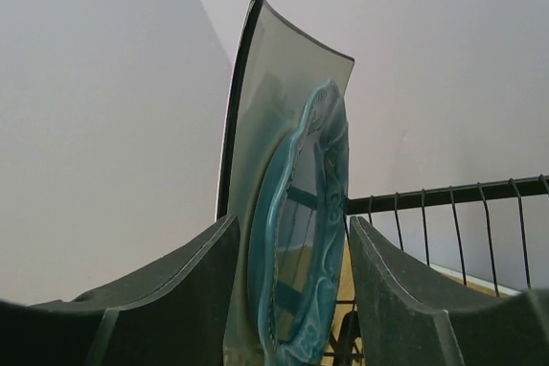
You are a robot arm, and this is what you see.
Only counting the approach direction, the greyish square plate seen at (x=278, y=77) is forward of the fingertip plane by 0.063 metres.
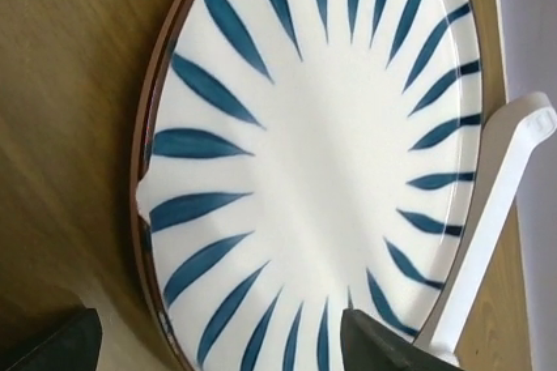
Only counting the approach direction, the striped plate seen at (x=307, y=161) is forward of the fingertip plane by 0.072 metres.
